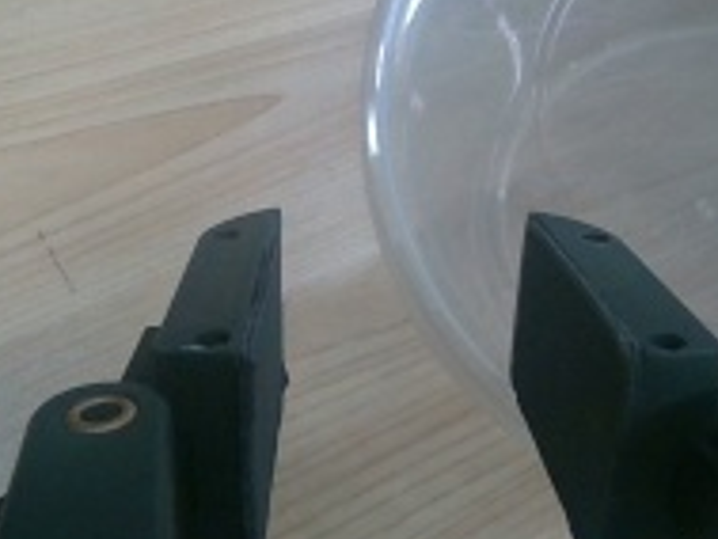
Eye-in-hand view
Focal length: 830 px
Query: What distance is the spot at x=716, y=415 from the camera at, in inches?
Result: 3.0in
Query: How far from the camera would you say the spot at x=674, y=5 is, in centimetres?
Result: 22.5cm
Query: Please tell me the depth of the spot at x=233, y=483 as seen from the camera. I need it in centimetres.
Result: 7.9cm
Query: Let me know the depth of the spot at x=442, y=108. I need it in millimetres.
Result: 198mm
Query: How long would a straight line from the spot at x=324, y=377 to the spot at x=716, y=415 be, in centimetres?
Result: 9.0cm
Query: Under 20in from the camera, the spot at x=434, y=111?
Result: yes
